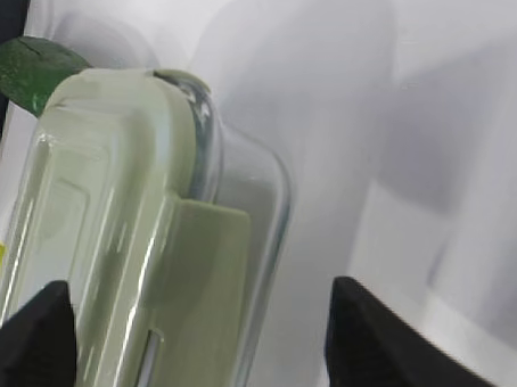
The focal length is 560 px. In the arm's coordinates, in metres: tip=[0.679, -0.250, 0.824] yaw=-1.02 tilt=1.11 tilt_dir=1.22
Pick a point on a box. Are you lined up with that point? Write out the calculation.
Box: pixel (145, 289)
Spot straight below the gripper: (359, 335)
Offset right in the image ≈ -0.020 m
Offset up in the image ≈ 0.010 m
Image right, in the arm's axes = (cos(yaw), sin(yaw)) = (cos(-1.02), sin(-1.02)) = (0.523, -0.852)
Image up, in the arm's axes = (-sin(yaw), cos(yaw)) = (0.852, 0.523)
Move = offset right × image right + offset up × image up = -0.020 × (0.523, -0.852) + 0.010 × (0.852, 0.523) = (-0.002, 0.022) m
Target = tip + move = (0.679, -0.250) + (-0.002, 0.022) = (0.677, -0.228) m
Length of the move = √((-0.002)² + 0.022²) = 0.022 m
Lined up (within 0.02 m)? 0.022 ≥ 0.02, so no
